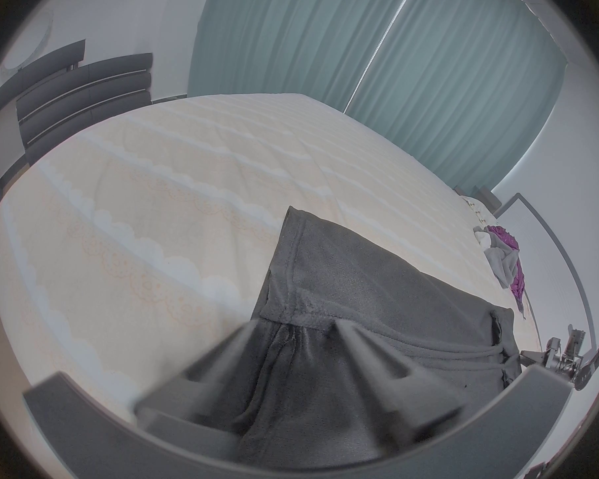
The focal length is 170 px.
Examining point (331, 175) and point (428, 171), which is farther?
point (428, 171)

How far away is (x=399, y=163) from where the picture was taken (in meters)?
0.563

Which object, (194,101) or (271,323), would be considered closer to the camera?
(271,323)

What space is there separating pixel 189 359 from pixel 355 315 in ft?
0.362

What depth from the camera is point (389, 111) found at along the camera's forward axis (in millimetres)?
1080

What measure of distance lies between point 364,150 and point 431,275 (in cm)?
39.3

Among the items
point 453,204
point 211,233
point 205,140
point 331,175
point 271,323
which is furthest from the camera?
point 453,204

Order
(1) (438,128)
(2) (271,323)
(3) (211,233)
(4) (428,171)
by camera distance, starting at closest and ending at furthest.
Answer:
1. (2) (271,323)
2. (3) (211,233)
3. (4) (428,171)
4. (1) (438,128)

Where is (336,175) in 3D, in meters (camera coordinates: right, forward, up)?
(0.058, 0.258, 0.102)

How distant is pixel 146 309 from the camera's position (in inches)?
2.75

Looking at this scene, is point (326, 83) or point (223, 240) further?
point (326, 83)

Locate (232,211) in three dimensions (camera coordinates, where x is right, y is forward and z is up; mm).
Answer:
(-57, 139, 24)

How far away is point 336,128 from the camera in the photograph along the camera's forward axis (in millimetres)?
507

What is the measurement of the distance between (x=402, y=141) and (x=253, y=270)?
1.671 metres

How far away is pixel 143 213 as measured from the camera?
100 mm

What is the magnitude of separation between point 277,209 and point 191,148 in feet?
0.458

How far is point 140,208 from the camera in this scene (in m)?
0.101

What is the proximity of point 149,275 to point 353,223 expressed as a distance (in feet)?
0.639

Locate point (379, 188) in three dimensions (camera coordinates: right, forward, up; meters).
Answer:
(0.152, 0.298, 0.095)

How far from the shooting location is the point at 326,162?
27.6 cm

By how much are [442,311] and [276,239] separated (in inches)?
8.01

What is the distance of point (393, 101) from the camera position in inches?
40.09

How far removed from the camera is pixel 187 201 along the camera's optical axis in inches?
4.95
